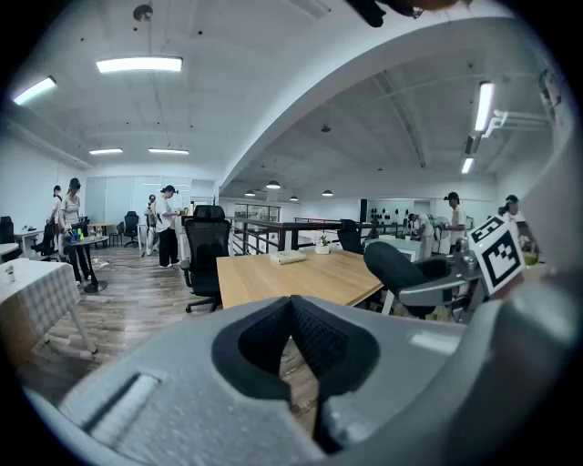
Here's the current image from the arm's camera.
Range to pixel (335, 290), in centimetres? 58.3 centimetres
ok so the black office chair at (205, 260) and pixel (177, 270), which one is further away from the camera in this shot Pixel (177, 270)
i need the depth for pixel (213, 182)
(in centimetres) 482.5 centimetres
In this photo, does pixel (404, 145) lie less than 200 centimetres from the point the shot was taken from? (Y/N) N
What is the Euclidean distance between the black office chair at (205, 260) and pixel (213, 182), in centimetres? 460.4 centimetres
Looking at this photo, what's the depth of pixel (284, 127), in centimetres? 142.4 centimetres
